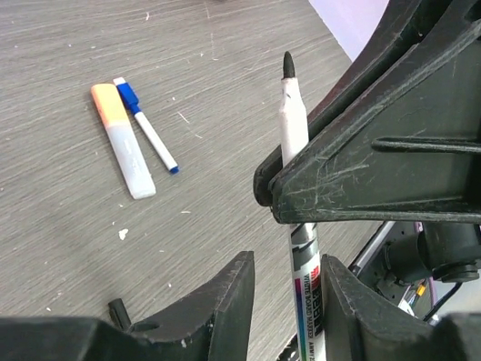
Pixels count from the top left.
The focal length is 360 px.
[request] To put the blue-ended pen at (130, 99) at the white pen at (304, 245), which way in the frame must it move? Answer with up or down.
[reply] down
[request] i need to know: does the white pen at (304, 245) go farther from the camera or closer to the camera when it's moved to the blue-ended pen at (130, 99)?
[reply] farther
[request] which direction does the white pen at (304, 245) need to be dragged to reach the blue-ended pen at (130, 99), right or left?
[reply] left
